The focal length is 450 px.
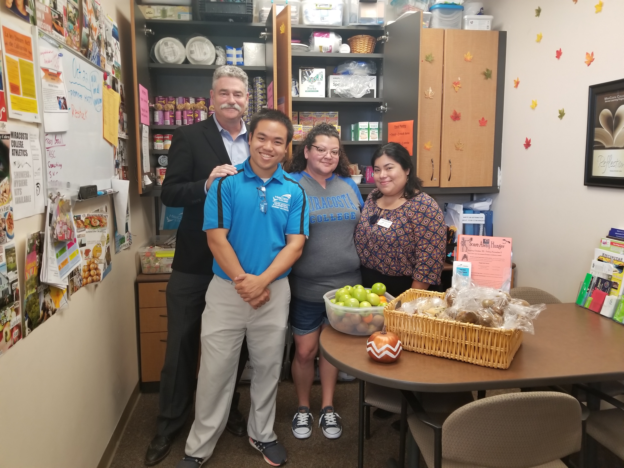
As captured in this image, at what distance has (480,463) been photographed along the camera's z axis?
1.33m

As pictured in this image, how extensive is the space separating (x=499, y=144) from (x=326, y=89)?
127 centimetres

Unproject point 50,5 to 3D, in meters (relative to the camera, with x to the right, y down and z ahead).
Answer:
(-0.88, -0.78, 1.51)

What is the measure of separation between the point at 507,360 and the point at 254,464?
1.34 m

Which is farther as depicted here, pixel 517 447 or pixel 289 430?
pixel 289 430

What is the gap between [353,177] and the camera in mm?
3082

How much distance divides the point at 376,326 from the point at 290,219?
583mm

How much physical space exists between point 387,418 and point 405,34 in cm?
235

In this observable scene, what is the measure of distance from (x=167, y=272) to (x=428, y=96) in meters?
2.02

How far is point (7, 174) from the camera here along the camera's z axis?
124cm

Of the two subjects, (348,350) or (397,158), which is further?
(397,158)

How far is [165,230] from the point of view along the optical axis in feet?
10.7

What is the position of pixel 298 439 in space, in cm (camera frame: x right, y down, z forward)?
(-7, 106, 230)

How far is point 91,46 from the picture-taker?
1.92 meters

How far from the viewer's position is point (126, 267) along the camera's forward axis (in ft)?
8.20

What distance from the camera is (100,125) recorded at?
205cm

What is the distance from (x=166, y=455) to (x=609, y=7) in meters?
3.03

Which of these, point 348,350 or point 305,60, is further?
point 305,60

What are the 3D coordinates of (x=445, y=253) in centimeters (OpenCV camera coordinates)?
(80, 12, 268)

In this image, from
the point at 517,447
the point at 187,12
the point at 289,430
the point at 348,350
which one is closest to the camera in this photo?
the point at 517,447

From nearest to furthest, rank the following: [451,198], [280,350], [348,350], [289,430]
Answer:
[348,350] → [280,350] → [289,430] → [451,198]

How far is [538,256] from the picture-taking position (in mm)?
2717

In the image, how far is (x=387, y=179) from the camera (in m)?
2.15
